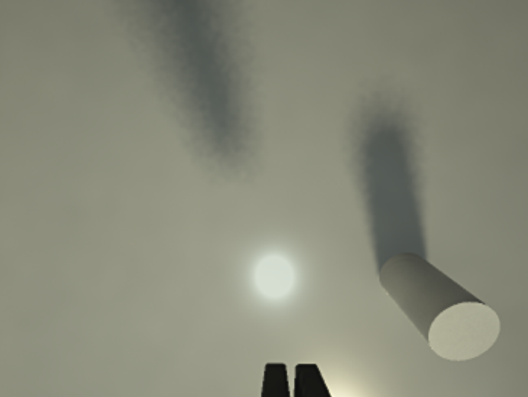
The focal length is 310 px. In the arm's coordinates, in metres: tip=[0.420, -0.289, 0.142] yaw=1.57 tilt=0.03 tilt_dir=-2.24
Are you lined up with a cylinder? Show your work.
Cylinder: pixel (439, 308)
Spot straight below the gripper: (279, 300)
Offset right in the image ≈ 0.041 m
Offset up in the image ≈ 0.018 m (as if seen from straight overhead; perspective puts the point's pixel below the landing spot)
Image right, in the arm's axes = (cos(yaw), sin(yaw)) = (cos(1.57), sin(1.57)) = (0.001, 1.000)
Image up, in the arm's axes = (-sin(yaw), cos(yaw)) = (-1.000, 0.001)
Move = offset right * image right + offset up * image up = 0.041 * (0.001, 1.000) + 0.018 * (-1.000, 0.001) = (-0.018, 0.041) m
New position = tip + move = (0.420, -0.289) + (-0.018, 0.041) = (0.402, -0.248) m
Distance to move = sqrt((-0.018)^2 + 0.041^2) = 0.045 m
Lined up (within 0.02 m)? 0.045 >= 0.02, so no
